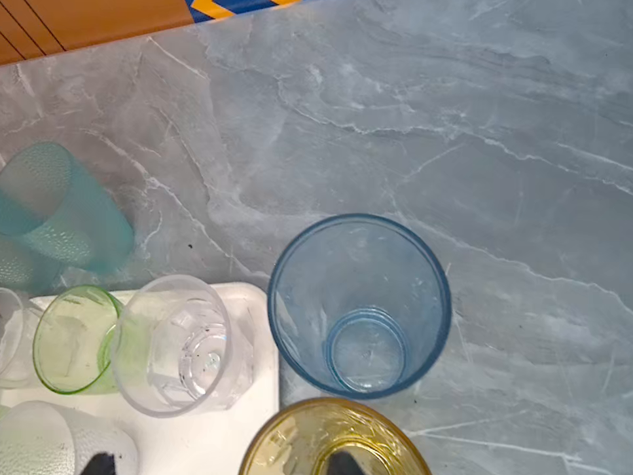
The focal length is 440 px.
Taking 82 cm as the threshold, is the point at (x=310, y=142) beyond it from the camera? No.
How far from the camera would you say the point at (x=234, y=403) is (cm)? It's roughly 33.9 cm from the lens.
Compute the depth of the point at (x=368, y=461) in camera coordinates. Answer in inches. Roughly 7.9 in from the viewpoint.
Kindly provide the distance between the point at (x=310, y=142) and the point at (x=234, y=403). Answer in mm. About 227 mm, straight-line.
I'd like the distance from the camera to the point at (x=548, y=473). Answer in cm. Approximately 30.7 cm.
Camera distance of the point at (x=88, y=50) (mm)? I'd estimate 525 mm.
